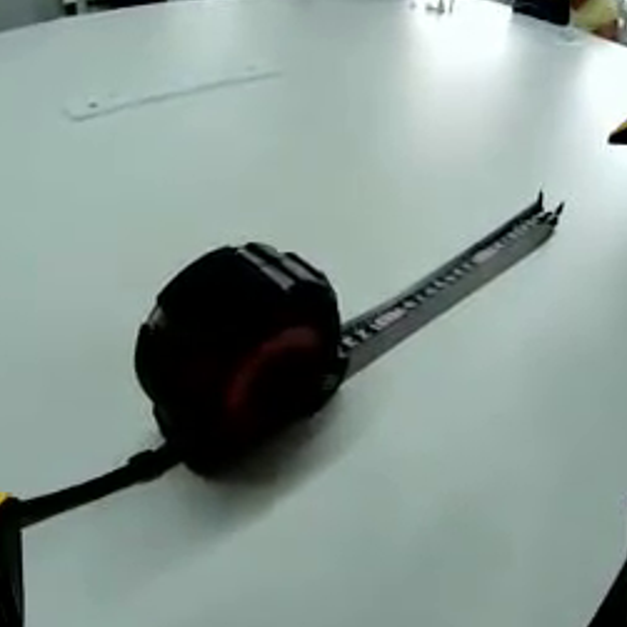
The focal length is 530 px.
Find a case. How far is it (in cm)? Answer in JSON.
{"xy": [238, 350], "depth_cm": 17.7}
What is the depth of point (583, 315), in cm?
33.2
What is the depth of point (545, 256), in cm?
38.8
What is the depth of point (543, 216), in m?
0.410
